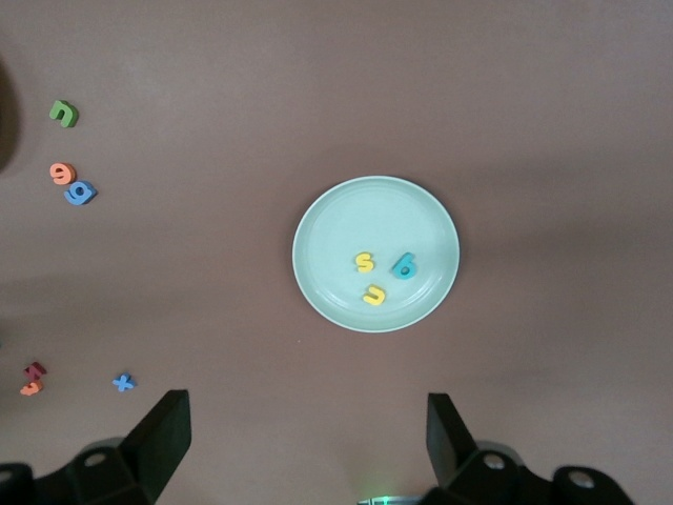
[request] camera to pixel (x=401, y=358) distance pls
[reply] 22.0in
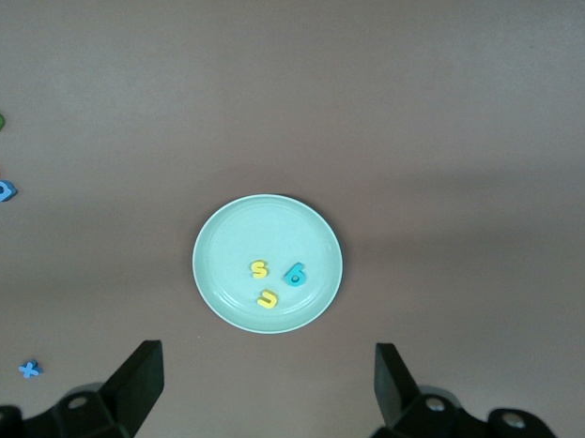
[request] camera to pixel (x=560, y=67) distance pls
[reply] 16.8in
